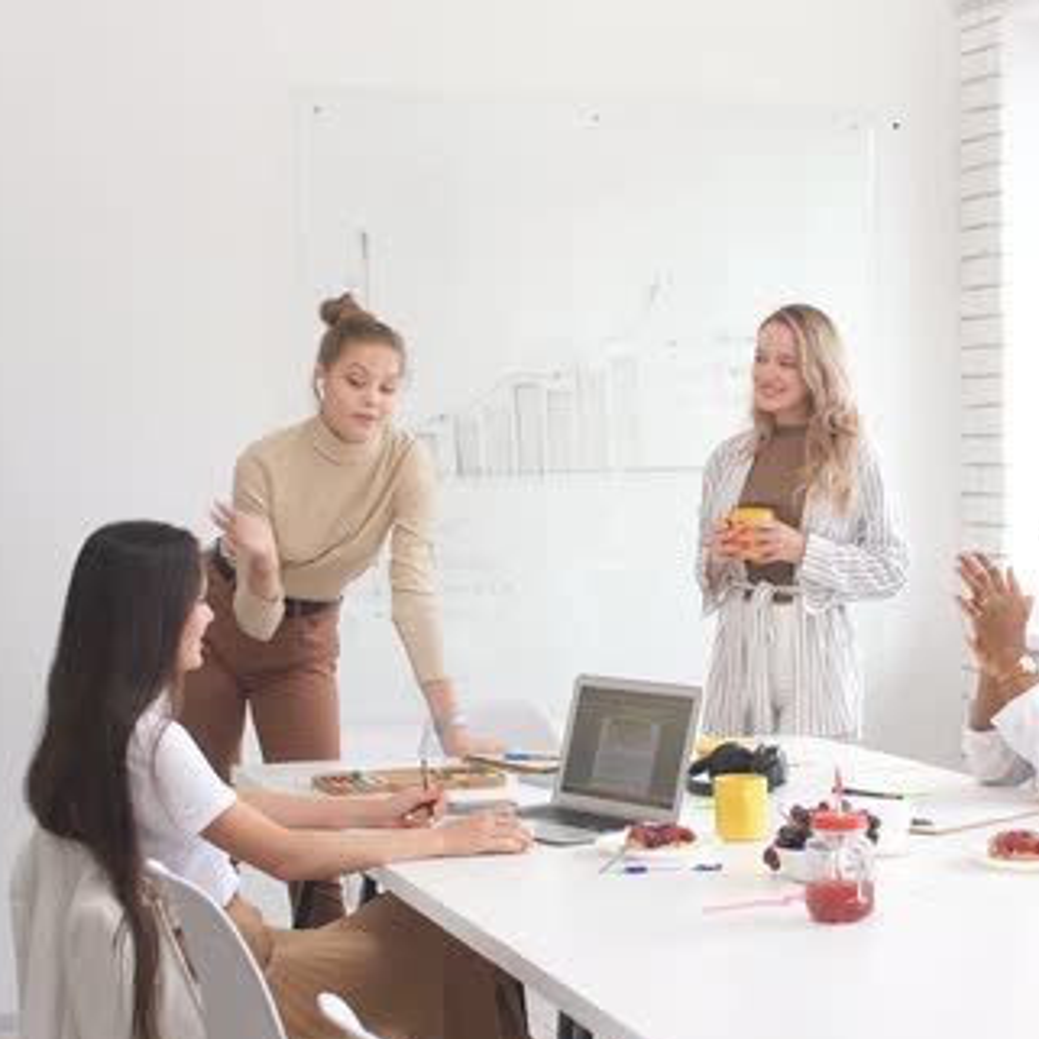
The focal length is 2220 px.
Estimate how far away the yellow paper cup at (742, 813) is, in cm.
325.8
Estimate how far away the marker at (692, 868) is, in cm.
307.4
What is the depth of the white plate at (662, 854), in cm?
318.4
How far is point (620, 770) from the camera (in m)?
3.465
